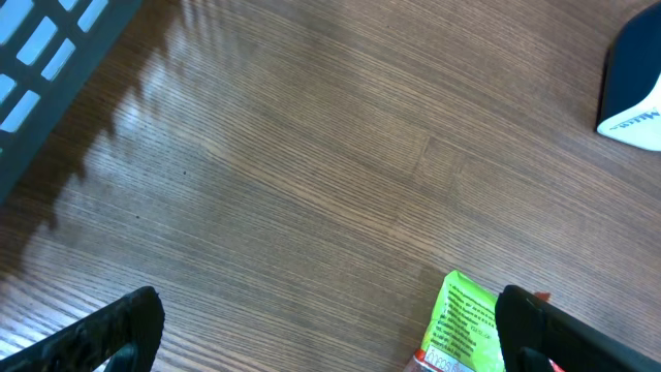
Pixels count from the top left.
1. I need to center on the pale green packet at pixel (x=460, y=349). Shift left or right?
right
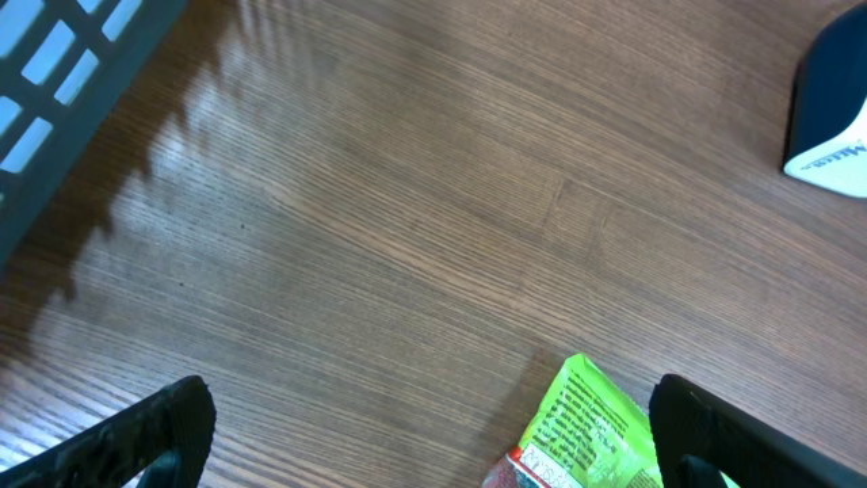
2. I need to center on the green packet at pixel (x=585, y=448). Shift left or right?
right
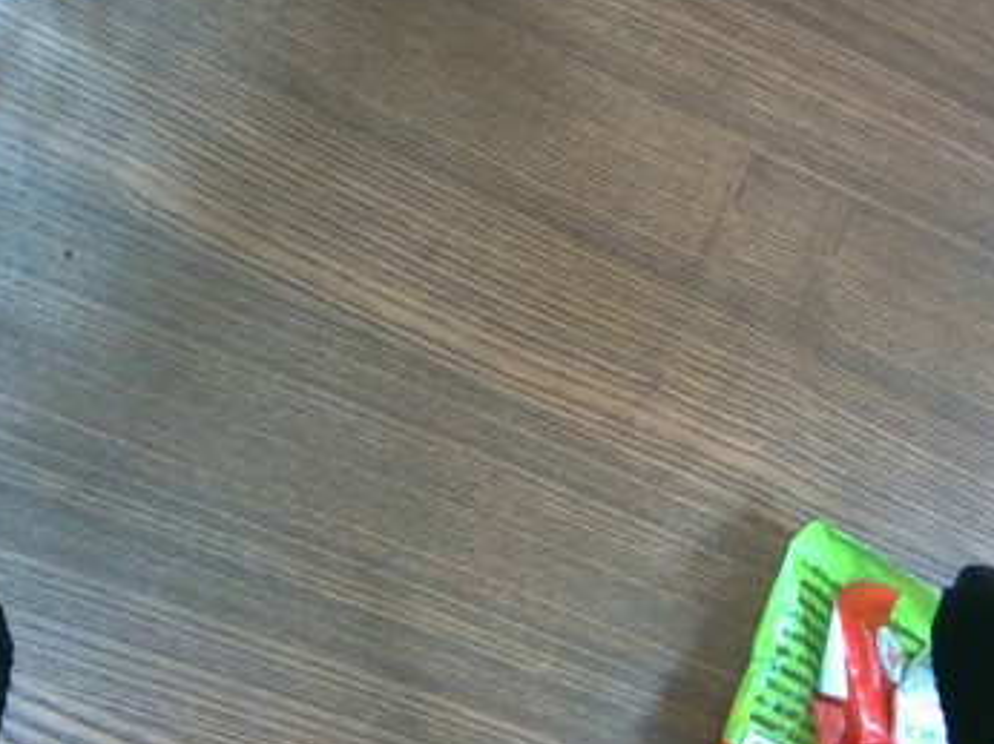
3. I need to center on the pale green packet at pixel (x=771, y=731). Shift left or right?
right
